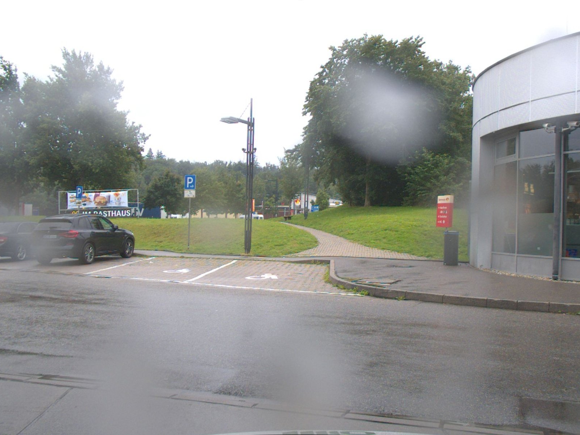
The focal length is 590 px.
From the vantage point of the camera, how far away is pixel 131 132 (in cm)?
5525

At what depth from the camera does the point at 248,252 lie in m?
23.2

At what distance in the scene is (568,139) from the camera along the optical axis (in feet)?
54.1

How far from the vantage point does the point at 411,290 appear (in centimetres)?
1141

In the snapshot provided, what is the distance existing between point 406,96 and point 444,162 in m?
5.23

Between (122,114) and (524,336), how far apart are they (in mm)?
53126

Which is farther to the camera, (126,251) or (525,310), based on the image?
(126,251)

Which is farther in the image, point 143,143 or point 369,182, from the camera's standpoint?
point 143,143

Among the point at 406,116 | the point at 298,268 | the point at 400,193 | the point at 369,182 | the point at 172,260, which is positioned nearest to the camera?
the point at 298,268

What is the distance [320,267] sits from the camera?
18061 mm

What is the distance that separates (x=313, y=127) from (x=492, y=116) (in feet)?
95.8

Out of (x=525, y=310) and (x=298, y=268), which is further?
(x=298, y=268)

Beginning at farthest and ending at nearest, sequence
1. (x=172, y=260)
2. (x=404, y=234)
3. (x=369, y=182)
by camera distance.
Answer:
(x=369, y=182)
(x=404, y=234)
(x=172, y=260)

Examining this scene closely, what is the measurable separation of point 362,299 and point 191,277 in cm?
620

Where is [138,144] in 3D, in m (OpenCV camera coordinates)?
(-14.13, -6.49, 54.76)

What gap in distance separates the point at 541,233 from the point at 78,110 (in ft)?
144

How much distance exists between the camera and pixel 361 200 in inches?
1985

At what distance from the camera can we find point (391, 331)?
316 inches

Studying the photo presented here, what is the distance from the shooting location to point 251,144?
76.2ft

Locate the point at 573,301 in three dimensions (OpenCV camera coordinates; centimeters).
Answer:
(484, 137, 993)

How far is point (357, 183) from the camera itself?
49700 mm

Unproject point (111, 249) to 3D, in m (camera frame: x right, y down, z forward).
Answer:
(-6.52, 1.12, 21.45)

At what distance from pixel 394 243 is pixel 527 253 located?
10987mm
